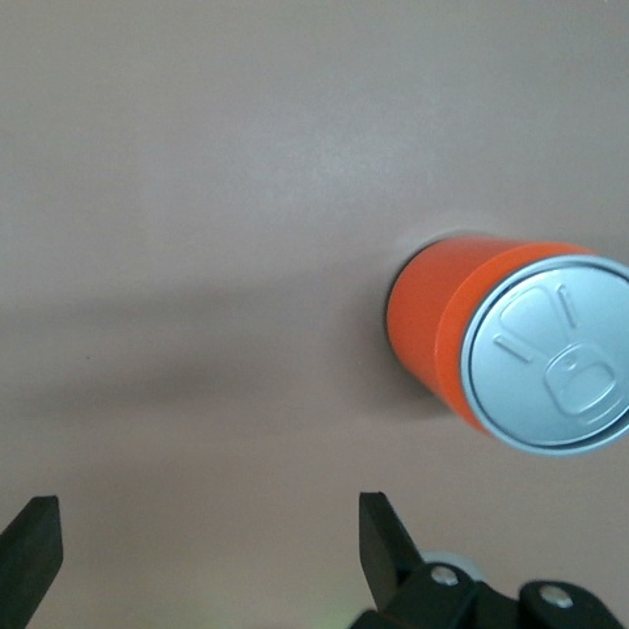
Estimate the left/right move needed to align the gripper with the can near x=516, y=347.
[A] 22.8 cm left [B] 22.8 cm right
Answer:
[B] 22.8 cm right
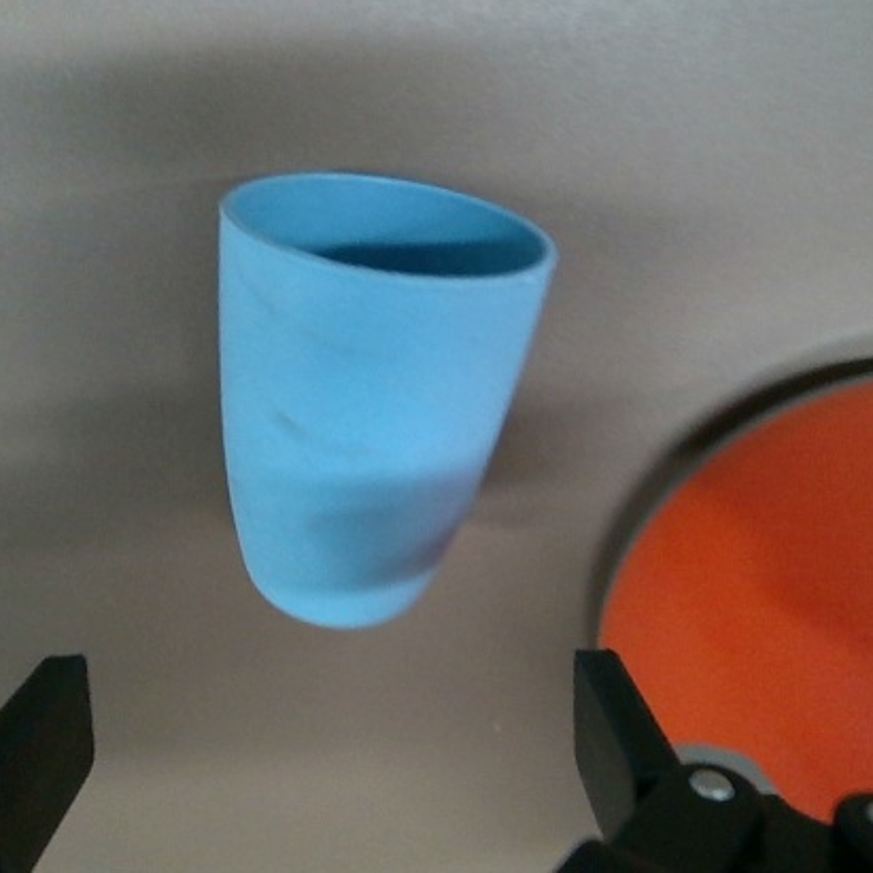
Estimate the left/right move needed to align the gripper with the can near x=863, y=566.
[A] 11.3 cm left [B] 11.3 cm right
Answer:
[B] 11.3 cm right
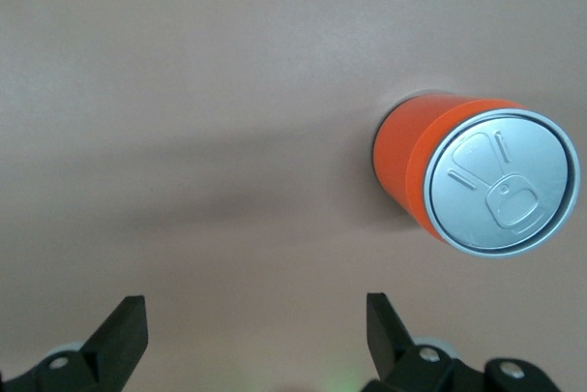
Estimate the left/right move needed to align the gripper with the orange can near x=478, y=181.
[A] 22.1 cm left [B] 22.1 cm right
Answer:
[B] 22.1 cm right
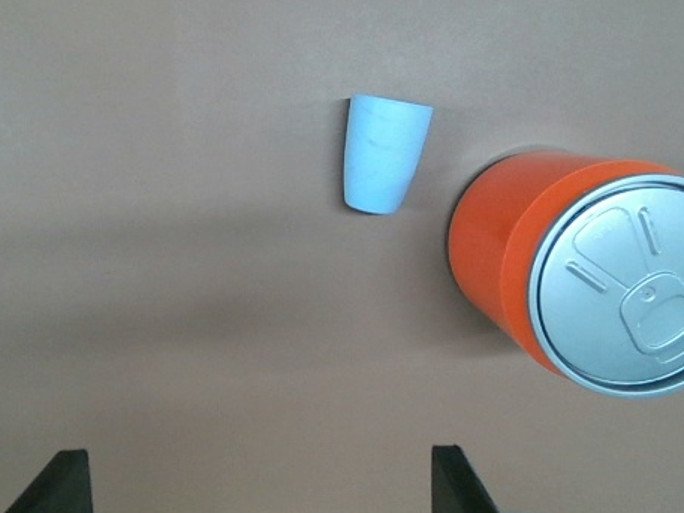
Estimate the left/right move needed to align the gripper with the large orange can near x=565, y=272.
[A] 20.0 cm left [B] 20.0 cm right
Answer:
[B] 20.0 cm right
